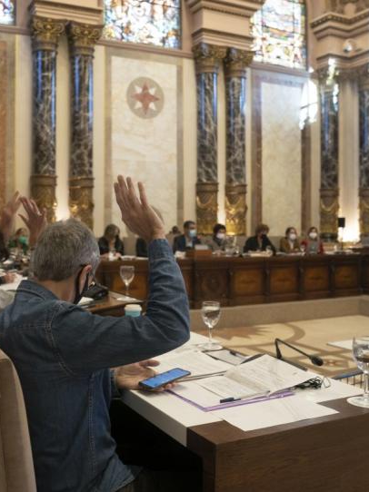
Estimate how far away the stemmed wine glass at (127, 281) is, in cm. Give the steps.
Edge pixels: (127, 265), (127, 296)
Actual size ~ 25.0 cm
Size in the image = 296 - 265 = 31 px
Focal length ~ 580 px
Depth = focal length * actual size / size in the image = 580 * 25.0 / 31 = 467.7 cm
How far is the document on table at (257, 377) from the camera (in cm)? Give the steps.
Edge pixels: (200, 385), (314, 375)
Actual size ~ 38.4 cm
Size in the image = sqrt((314 - 200)**2 + (385 - 375)**2) = 114 px
Depth = focal length * actual size / size in the image = 580 * 38.4 / 114 = 195.4 cm
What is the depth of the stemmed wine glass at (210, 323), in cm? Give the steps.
Edge pixels: (211, 301), (211, 350)
Actual size ~ 22.8 cm
Size in the image = 350 - 301 = 49 px
Depth = focal length * actual size / size in the image = 580 * 22.8 / 49 = 269.9 cm
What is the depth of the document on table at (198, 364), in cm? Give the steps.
Edge pixels: (158, 358), (231, 367)
Actual size ~ 28.0 cm
Size in the image = sqrt((231 - 158)**2 + (367 - 358)**2) = 74 px
Depth = focal length * actual size / size in the image = 580 * 28.0 / 74 = 219.5 cm
